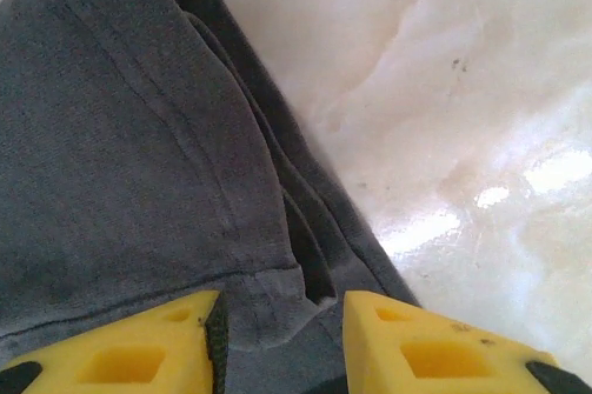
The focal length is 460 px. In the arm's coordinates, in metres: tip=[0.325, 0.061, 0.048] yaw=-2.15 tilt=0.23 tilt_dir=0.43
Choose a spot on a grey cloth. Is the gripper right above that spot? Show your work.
Grey cloth: at (110, 162)
Going straight down, the gripper lands at: (306, 234)
Error right in the picture ~ -0.053 m
Error up in the picture ~ 0.018 m
Picture right, in the arm's axes = (cos(yaw), sin(yaw)) = (cos(-2.15), sin(-2.15)) = (-0.547, -0.837)
Picture up, in the arm's axes = (-sin(yaw), cos(yaw)) = (0.837, -0.547)
Move = error right * picture right + error up * picture up = -0.053 * (-0.547, -0.837) + 0.018 * (0.837, -0.547) = (0.044, 0.035) m
Target = tip + move = (0.325, 0.061) + (0.044, 0.035) = (0.369, 0.096) m
Distance to move = sqrt(0.044**2 + 0.035**2) = 0.056 m
Lined up (within 0.02 m)? 0.056 >= 0.02, so no
